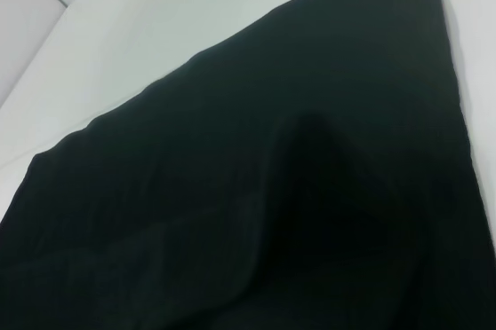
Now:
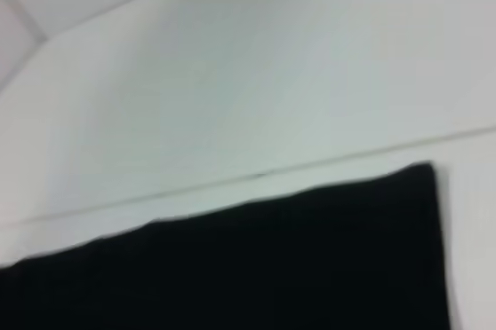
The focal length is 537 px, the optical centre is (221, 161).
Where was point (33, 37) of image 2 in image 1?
[55, 3]
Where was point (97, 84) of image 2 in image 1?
[117, 16]
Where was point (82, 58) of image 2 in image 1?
[101, 5]
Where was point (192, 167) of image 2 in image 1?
[207, 35]
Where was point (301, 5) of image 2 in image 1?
out of view
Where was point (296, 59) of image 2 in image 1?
out of view
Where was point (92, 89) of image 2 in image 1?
[113, 21]
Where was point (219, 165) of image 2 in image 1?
[230, 24]
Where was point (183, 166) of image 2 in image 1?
[200, 38]
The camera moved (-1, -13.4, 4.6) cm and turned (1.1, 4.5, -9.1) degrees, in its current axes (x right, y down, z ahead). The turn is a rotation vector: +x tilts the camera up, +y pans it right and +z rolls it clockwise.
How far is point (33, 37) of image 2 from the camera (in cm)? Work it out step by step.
In image 1: (55, 3)
Lens distortion: small
With the camera's turn undone = (55, 3) rotated by (-1.1, -4.5, 9.1) degrees = (36, -18)
Disparity in y = -18 - 37 = -55 px
Pixels from centre = -18 - 161 = -179 px
Depth = (focal length × move down - pixels from centre × move ahead) / disparity = (537 × (-13.4) - (-179) × 4.6) / (-55) = (-7195.8 - (-823.4)) / (-55) = -6372.4 / (-55) = 115.9 cm
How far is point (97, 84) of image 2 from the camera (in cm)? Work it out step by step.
In image 1: (117, 16)
Lens distortion: small
With the camera's turn undone = (117, 16) rotated by (-1.1, -4.5, 9.1) degrees = (97, 7)
Disparity in y = 7 - 84 = -77 px
Pixels from centre = 7 - 161 = -154 px
Depth = (focal length × move down - pixels from centre × move ahead) / disparity = (537 × (-13.4) - (-154) × 4.6) / (-77) = (-7195.8 - (-708.4)) / (-77) = -6487.4 / (-77) = 84.3 cm
